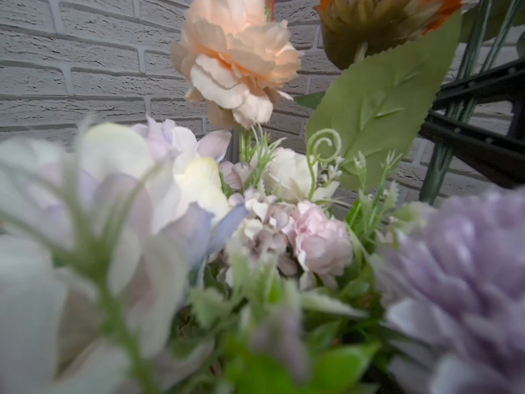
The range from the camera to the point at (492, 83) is 14 cm.
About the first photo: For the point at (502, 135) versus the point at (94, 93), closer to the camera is the point at (502, 135).
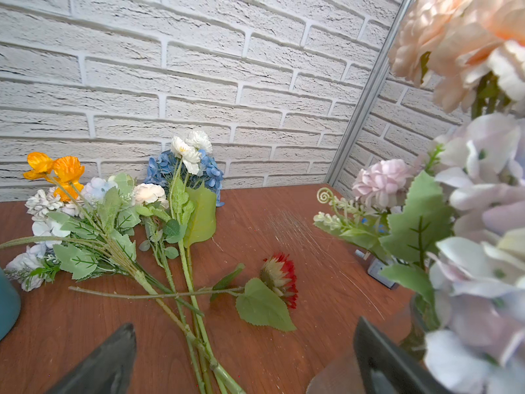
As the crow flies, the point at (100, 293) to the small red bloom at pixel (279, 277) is 27 cm.
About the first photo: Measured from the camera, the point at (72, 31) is 38 cm away.
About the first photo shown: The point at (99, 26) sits 40 cm from the camera.
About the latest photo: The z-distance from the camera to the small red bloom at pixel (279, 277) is 35 cm.
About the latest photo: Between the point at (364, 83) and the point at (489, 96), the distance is 63 cm.
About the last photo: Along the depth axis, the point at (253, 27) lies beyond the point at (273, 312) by 15 cm.
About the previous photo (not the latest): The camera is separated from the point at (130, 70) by 47 cm.
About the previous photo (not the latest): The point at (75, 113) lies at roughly 42 cm from the camera.
